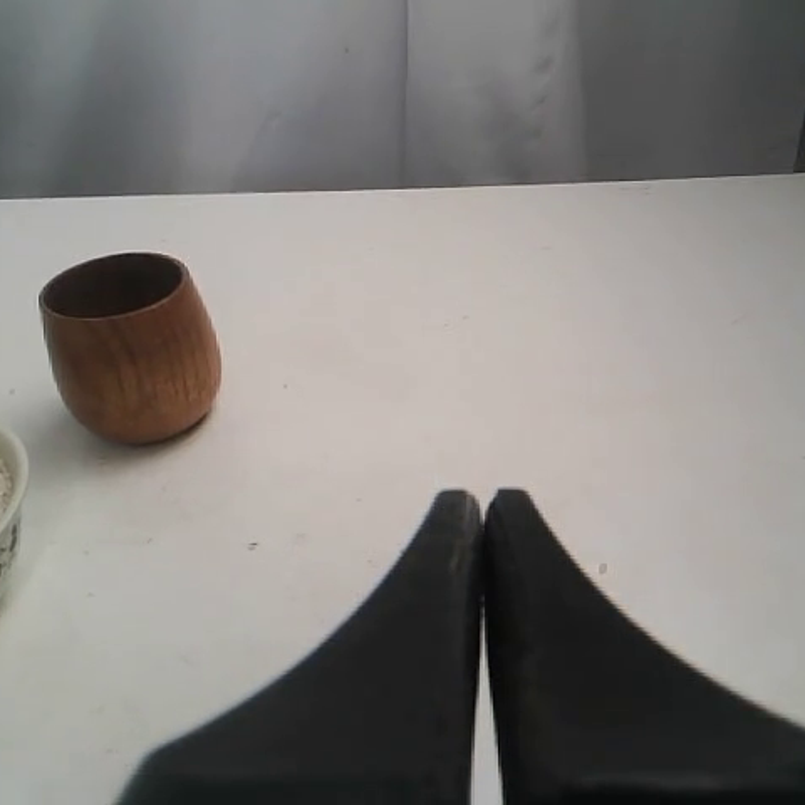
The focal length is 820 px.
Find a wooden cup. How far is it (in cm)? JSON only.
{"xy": [126, 322], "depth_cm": 37.8}
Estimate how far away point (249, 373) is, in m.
0.47
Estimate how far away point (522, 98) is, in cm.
82.1
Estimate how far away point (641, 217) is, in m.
0.64
